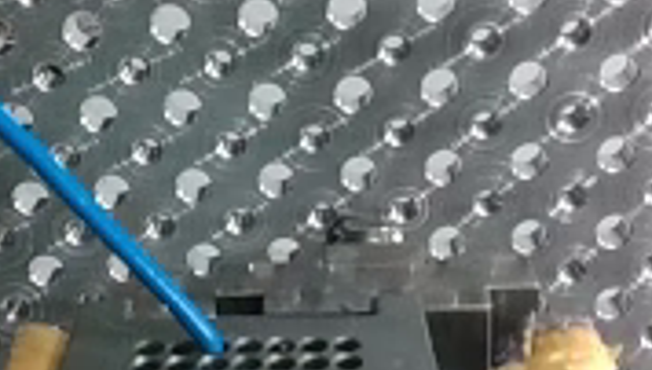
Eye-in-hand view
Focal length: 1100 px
Estimate the camera's range to the spot at pixel 536,12.
[A] 140 millimeters
[B] 572 millimeters
[C] 1155 millimeters
[D] 283 millimeters
[D]
Say how far the spot at pixel 489,1 is from the spot at pixel 60,228.
[A] 135 millimeters
[B] 71 millimeters
[A]
Along the viewing direction, how far away is the spot at pixel 489,1?
[A] 589 millimeters
[B] 408 millimeters
[C] 850 millimeters
[D] 282 millimeters
[D]
